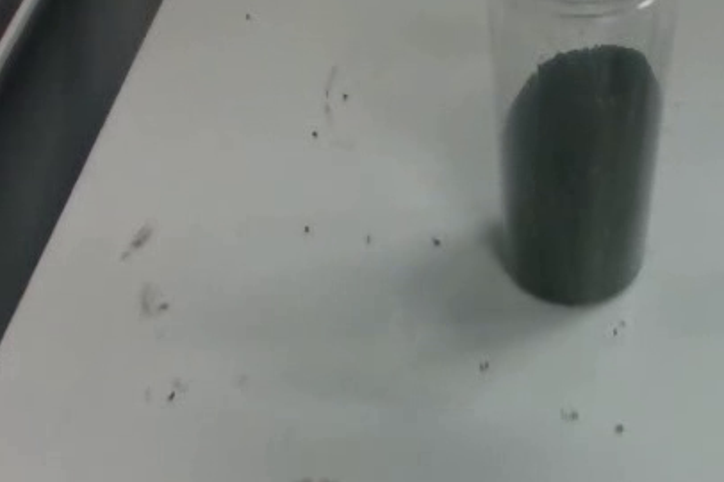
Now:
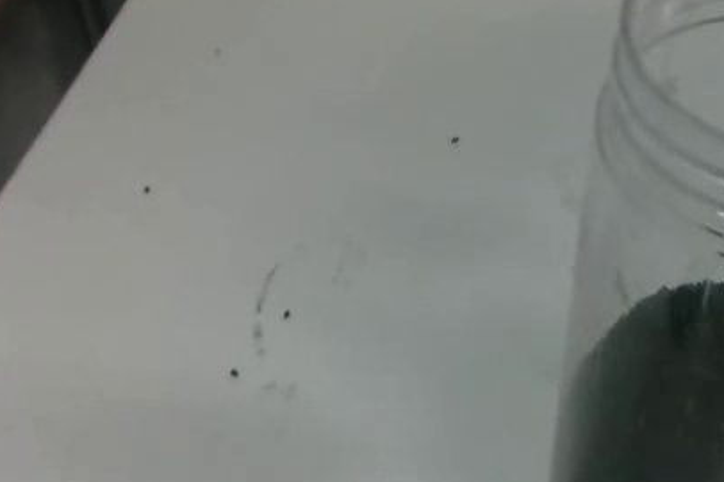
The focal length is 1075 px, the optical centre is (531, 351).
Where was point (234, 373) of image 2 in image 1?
[314, 135]
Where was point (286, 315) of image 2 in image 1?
[345, 97]
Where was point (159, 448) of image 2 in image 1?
[272, 182]
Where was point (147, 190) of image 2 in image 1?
[248, 17]
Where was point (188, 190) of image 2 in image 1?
[273, 14]
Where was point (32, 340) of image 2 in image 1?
[184, 116]
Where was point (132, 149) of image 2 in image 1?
out of view
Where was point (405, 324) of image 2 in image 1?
[424, 102]
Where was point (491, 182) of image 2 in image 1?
[483, 3]
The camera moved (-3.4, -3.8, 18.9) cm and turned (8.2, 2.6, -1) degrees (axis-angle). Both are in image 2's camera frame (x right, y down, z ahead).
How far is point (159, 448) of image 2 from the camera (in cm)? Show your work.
Same point in image 1: (272, 182)
Lens distortion: small
Without the rotation = (272, 182) rotated by (-8.2, -2.6, 1) degrees = (225, 331)
Disparity in y = 331 − 448 = -117 px
Pixels from centre = 331 − 351 = -20 px
Depth = (focal length × move down − pixels from centre × move ahead) / disparity = (1075 × (-3.8) − (-20) × 18.9) / (-117) = (-4085 − (-378)) / (-117) = -3707 / (-117) = 31.7 cm
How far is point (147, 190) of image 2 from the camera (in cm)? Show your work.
Same point in image 1: (248, 17)
Lens distortion: small
Without the rotation = (248, 17) rotated by (-8.2, -2.6, 1) degrees = (210, 171)
Disparity in x = 210 − 147 = 63 px
Pixels from centre = 210 − 531 = -321 px
Depth = (focal length × move right − pixels from centre × move ahead) / disparity = (1075 × (-3.4) − (-321) × 18.9) / 63 = (-3655 − (-6066.9)) / 63 = 2411.9 / 63 = 38.3 cm
